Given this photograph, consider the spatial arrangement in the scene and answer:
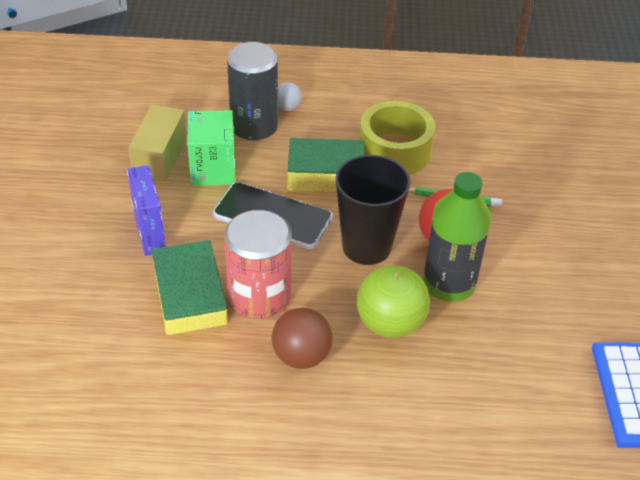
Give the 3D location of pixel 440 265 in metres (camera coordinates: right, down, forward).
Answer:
(0.138, 0.029, 1.121)

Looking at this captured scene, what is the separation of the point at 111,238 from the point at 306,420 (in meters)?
0.355

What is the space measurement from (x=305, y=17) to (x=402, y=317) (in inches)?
84.31

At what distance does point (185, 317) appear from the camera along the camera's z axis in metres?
1.095

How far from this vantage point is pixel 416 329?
109.5 centimetres

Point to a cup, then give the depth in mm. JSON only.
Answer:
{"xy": [366, 220], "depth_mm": 1125}

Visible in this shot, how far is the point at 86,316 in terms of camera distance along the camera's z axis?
112.7 cm

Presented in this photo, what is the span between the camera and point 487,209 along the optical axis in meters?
1.089

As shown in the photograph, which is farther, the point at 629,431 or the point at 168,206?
the point at 168,206

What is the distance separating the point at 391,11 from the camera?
9.274 ft

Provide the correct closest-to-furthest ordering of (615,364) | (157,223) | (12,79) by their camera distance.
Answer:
1. (615,364)
2. (157,223)
3. (12,79)

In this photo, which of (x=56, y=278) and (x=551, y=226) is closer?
(x=56, y=278)

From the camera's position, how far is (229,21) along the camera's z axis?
3.033m

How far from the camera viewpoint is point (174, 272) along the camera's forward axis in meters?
1.134

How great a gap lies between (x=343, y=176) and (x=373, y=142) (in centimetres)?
14.2

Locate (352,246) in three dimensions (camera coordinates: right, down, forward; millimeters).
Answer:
(39, 8, 1174)

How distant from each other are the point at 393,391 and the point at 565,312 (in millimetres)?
238

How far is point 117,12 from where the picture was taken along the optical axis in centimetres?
304.9
